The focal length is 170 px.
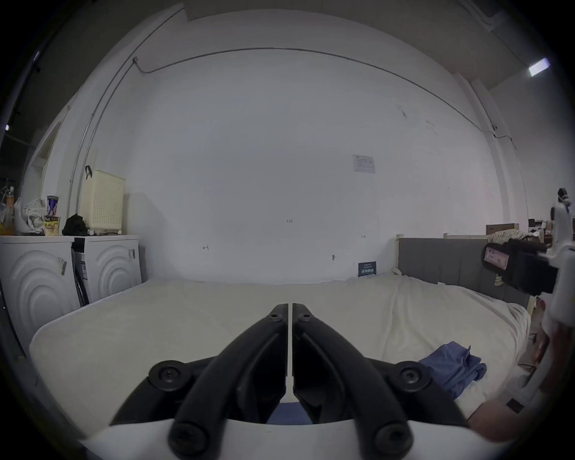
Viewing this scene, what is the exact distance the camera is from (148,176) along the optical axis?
117.3cm

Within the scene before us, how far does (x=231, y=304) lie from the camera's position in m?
0.754

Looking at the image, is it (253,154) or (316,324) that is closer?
(316,324)

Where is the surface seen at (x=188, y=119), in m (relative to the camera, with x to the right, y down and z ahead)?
(-0.941, -1.051, 1.218)

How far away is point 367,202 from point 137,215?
2049 mm

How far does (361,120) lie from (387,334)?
175.7cm

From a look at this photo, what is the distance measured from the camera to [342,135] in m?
1.339

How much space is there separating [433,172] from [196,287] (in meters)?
2.544

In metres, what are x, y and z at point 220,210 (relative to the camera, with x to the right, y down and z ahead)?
(-0.513, -0.152, 1.228)

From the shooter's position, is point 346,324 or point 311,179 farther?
point 311,179

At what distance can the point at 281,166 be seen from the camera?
4.196 feet

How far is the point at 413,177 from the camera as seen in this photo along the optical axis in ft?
4.592

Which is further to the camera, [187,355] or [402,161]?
[402,161]

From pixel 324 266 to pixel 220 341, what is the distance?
97.1 centimetres

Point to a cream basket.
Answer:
(102, 201)

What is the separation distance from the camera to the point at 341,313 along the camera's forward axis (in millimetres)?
663

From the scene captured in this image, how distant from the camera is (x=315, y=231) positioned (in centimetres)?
128.4

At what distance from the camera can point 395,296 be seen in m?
0.746
